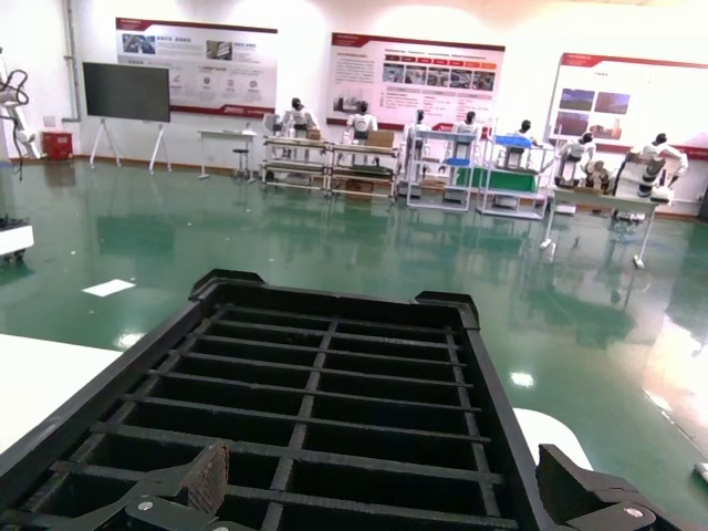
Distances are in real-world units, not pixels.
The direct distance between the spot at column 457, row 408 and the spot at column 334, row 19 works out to 7.66 metres.
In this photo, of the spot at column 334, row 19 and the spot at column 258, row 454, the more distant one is the spot at column 334, row 19.
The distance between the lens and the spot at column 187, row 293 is 2.76 metres.
